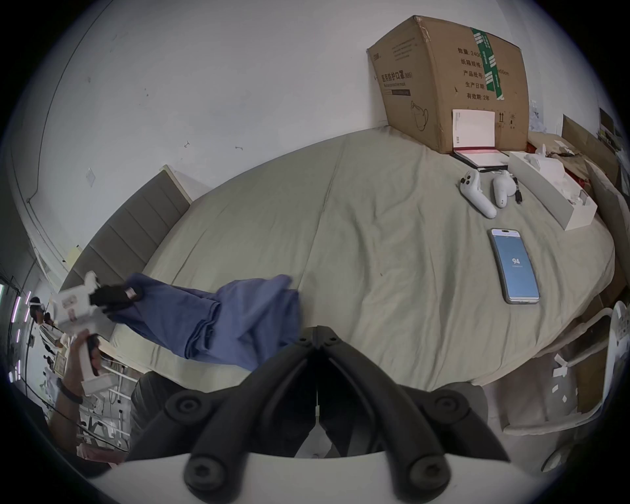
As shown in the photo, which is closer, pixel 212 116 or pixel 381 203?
pixel 381 203

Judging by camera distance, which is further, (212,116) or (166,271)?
(212,116)

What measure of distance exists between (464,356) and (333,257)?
10.17 inches

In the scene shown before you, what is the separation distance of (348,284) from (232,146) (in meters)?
1.186

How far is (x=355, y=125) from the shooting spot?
0.938 m

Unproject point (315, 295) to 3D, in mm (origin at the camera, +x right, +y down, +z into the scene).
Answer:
(1, 68, 290)

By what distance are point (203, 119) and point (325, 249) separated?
121.1 centimetres

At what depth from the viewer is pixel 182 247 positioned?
65.1 centimetres

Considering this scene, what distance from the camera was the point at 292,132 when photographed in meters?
0.967

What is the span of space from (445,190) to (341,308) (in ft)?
1.190

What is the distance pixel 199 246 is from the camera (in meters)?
0.578

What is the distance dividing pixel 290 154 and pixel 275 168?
188 mm

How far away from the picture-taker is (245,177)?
3.290ft

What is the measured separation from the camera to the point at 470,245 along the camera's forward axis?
0.800ft

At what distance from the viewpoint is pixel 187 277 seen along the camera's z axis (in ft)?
1.545

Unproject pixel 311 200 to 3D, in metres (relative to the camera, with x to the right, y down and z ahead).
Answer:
(-0.009, -0.141, 0.498)

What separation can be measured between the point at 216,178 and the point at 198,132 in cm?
35.9

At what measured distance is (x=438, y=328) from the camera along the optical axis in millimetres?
189

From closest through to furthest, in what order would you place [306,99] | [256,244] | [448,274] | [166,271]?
[448,274]
[256,244]
[166,271]
[306,99]

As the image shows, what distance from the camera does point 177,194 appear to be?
109.5 centimetres

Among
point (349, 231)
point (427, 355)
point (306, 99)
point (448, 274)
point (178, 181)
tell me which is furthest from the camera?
point (178, 181)

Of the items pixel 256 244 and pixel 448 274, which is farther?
pixel 256 244

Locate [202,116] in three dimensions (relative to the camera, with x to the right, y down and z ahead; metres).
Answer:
(-0.713, -0.859, 0.827)
